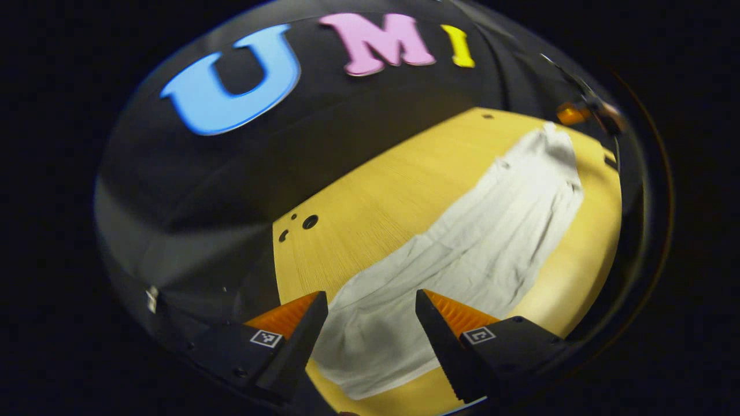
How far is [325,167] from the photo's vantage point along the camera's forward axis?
52.8 centimetres

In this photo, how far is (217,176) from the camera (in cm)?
34.9

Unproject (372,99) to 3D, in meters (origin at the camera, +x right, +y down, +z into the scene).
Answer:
(0.003, -0.336, 0.405)

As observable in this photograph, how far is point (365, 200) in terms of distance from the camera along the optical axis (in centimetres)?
46.2

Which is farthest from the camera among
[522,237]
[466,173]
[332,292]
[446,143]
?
[446,143]

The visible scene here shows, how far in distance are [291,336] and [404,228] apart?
29.4 centimetres

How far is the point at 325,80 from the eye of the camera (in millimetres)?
315

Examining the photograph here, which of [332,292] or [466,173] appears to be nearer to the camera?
[332,292]

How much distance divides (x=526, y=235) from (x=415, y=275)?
0.191m

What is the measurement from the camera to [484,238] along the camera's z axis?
0.246 m

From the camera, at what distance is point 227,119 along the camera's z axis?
0.248 meters

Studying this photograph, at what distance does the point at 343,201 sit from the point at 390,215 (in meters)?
0.163

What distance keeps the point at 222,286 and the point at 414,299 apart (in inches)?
22.64

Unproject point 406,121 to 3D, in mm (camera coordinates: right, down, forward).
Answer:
(118, -337, 535)

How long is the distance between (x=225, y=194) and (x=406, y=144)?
2.020 feet

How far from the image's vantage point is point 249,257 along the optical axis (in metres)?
0.504

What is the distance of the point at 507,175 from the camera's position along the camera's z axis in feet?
1.065

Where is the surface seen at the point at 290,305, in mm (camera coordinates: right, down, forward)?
(-55, 73, 102)

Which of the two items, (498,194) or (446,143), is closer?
(498,194)

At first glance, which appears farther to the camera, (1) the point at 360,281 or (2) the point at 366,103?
(2) the point at 366,103

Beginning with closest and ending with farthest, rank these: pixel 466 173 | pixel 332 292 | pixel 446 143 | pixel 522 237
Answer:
pixel 522 237, pixel 332 292, pixel 466 173, pixel 446 143

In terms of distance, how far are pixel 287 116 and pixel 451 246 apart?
46.2cm

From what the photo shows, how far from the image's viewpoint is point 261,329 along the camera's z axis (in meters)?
0.065
